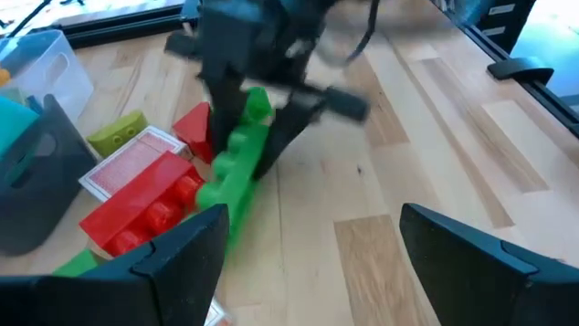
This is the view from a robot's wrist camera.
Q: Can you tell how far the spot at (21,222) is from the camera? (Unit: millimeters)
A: 251 mm.
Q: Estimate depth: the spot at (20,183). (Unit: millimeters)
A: About 248 mm from the camera.
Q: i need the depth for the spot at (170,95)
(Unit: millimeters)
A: 407 mm, roughly.
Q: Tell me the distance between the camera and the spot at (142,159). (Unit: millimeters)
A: That's 302 mm.
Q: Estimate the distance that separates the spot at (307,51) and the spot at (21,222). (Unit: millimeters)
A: Straight line: 282 mm.
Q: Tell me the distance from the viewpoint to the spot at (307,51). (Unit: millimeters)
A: I'd estimate 242 mm.
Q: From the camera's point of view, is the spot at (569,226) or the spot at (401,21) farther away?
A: The spot at (401,21) is farther.
